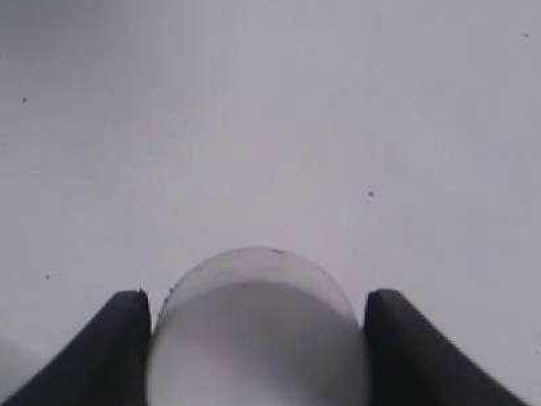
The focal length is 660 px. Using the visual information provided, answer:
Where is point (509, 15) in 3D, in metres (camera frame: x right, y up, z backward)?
(0.060, 0.047, -0.165)

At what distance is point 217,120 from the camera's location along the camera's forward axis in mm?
178

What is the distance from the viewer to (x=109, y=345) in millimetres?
94

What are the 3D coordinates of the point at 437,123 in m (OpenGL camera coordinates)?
(0.043, 0.021, -0.171)

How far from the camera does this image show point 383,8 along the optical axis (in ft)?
0.553

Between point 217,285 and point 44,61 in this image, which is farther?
point 44,61

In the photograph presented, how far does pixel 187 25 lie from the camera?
0.574 feet

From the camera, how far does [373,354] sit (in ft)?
0.362

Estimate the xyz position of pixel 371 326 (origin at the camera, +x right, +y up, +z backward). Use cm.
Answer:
(1.7, -2.1, -11.3)

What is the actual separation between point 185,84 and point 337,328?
96 millimetres

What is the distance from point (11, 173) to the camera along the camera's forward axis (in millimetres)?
188

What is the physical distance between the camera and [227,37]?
174 millimetres

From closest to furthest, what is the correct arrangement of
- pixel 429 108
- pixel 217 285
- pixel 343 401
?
pixel 343 401
pixel 217 285
pixel 429 108

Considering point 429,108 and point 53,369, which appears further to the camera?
point 429,108

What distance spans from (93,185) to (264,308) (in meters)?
0.097

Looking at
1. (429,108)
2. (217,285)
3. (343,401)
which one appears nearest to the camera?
(343,401)

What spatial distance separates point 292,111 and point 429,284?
5.9 cm

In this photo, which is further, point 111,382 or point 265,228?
point 265,228

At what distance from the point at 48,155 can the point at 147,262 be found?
42 mm

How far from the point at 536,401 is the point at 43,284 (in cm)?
13.9

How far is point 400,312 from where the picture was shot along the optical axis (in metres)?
0.106

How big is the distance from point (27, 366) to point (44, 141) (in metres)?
0.067

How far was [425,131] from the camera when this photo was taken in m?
0.172
